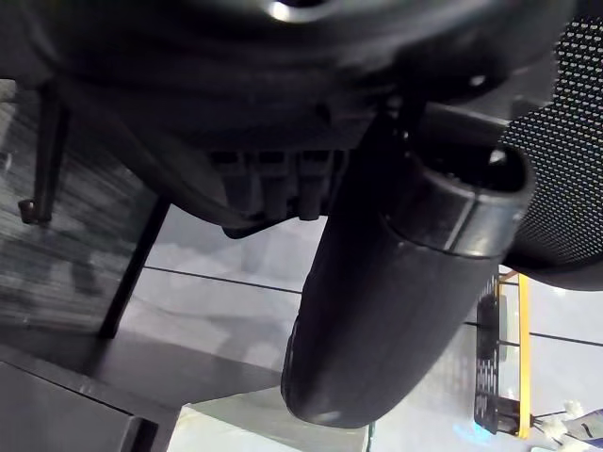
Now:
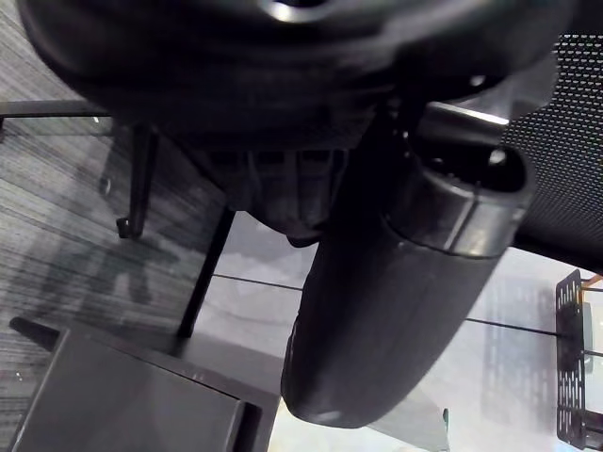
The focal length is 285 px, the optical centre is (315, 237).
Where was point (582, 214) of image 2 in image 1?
hidden
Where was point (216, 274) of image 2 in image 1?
[147, 266]
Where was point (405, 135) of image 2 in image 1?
on the gripper
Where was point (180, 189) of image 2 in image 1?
[103, 170]
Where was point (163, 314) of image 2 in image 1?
[81, 310]
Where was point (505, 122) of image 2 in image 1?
on the gripper
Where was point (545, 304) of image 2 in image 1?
hidden
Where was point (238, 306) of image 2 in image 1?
[172, 300]
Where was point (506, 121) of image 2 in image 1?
on the gripper
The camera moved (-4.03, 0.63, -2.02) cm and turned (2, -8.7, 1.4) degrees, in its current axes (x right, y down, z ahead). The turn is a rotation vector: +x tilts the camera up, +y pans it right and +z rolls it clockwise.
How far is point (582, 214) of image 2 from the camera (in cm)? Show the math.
Same point in image 1: hidden, so can't triangulate
Estimated depth: about 24.4 cm
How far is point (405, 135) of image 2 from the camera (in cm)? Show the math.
Same point in image 1: it moves with the camera, so can't triangulate
Estimated depth: about 5.1 cm
